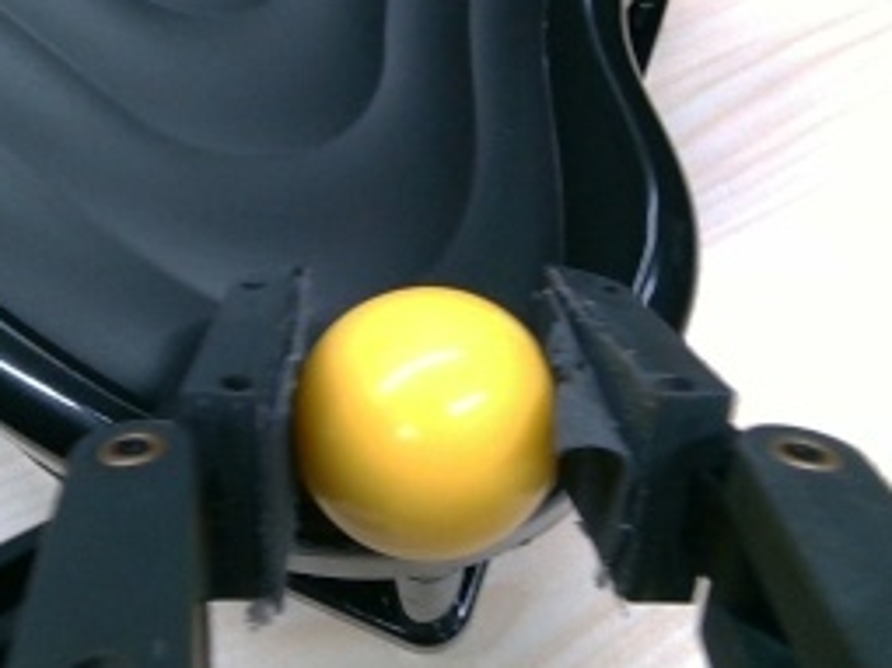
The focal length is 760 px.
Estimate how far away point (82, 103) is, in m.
0.117
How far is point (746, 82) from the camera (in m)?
0.294
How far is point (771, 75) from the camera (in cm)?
29.6
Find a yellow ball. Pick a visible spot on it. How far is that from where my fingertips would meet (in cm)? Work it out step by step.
Where the fingertips would meet: at (424, 341), depth ≈ 11.4 cm
Yellow ball: at (425, 442), depth ≈ 8.1 cm
Ahead = object depth - fingertip depth = 8.1 - 11.4 = -3.3 cm
Right of the fingertips ≈ -0.3 cm
Down from the fingertips ≈ 0.9 cm
Distance = √(ahead² + right² + down²) = √((-3.3)² + (-0.3)² + 0.9²) = 3.4 cm
